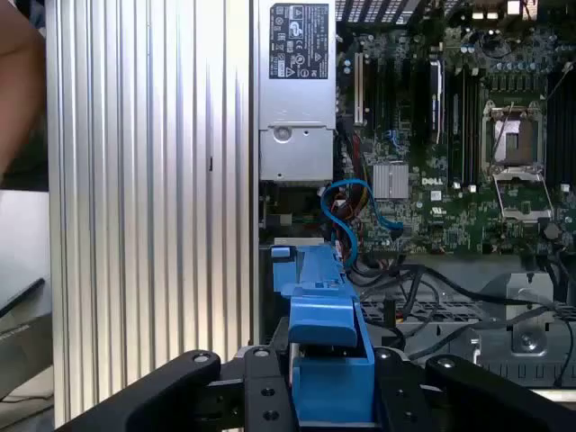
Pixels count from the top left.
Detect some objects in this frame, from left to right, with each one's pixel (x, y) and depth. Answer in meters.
1. ribbed aluminum panel: [149, 123], 0.465 m
2. black cable: [369, 291], 0.461 m
3. black cable: [382, 274], 0.450 m
4. blue flat cable: [383, 221], 0.445 m
5. ribbed aluminum panel: [391, 181], 0.440 m
6. black cable: [400, 343], 0.370 m
7. green computer motherboard: [454, 137], 0.433 m
8. black cable: [503, 301], 0.372 m
9. black cable: [532, 313], 0.337 m
10. black cable: [560, 287], 0.450 m

